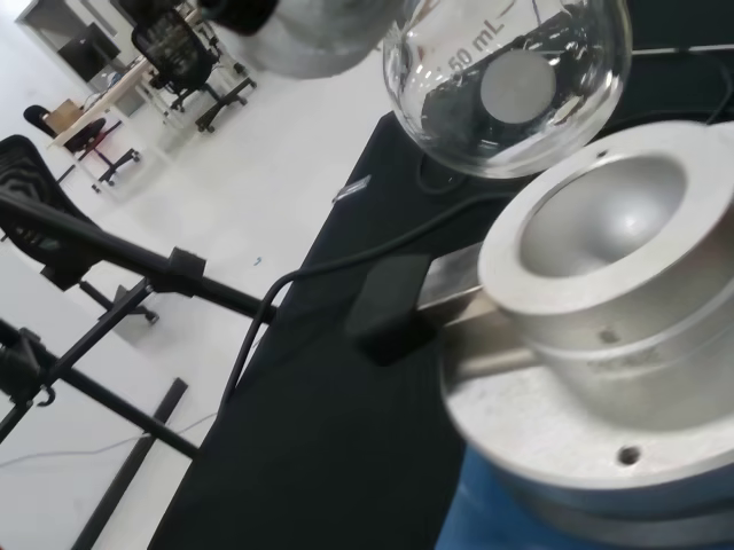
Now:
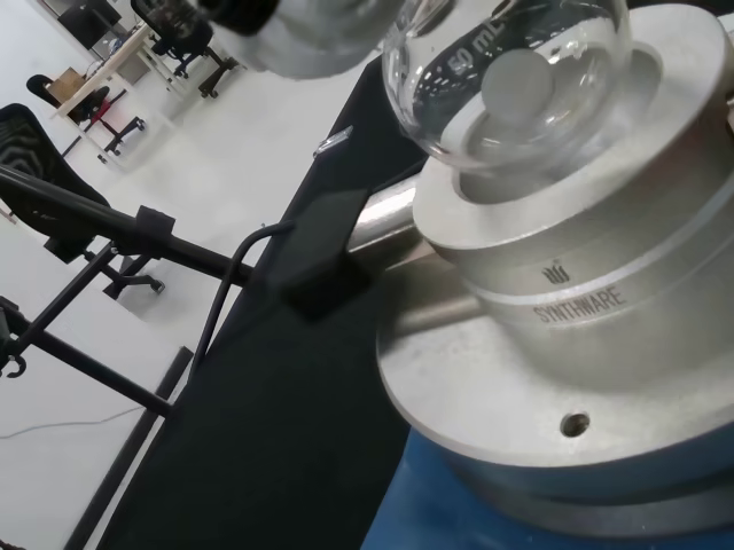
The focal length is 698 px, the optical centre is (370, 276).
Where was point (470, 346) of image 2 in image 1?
[531, 390]
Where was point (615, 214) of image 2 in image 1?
[658, 292]
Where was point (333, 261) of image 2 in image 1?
[405, 316]
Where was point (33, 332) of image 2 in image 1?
[64, 365]
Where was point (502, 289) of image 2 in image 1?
[562, 345]
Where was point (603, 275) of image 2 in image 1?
[646, 338]
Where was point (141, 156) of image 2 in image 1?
[136, 187]
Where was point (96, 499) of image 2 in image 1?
[88, 531]
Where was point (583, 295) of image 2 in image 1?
[631, 352]
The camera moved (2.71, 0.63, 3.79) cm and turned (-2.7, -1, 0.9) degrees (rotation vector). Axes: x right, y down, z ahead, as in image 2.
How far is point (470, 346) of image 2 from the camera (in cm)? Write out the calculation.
In image 1: (531, 390)
Lens distortion: small
Corrected for the turn = (531, 390) rotated by (2.7, 1, -0.9) degrees = (544, 354)
Parallax in x = 544 - 470 = 74 px
Pixels from centre = 544 - 370 = 174 px
Depth = (focal length * move right - pixels from centre * move ahead) / parallax = (698 * 2.71 - 174 * 3.79) / 74 = (1891.58 - 659.46) / 74 = 1232.12 / 74 = 16.7 cm
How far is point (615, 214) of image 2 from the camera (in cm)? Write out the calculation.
In image 1: (658, 292)
Lens distortion: small
Corrected for the turn = (658, 292) rotated by (2.7, 1, -0.9) degrees = (672, 254)
Parallax in x = 672 - 615 = 57 px
Pixels from centre = 672 - 370 = 302 px
Depth = (focal length * move right - pixels from centre * move ahead) / parallax = (698 * 2.71 - 302 * 3.79) / 57 = (1891.58 - 1144.58) / 57 = 747 / 57 = 13.1 cm
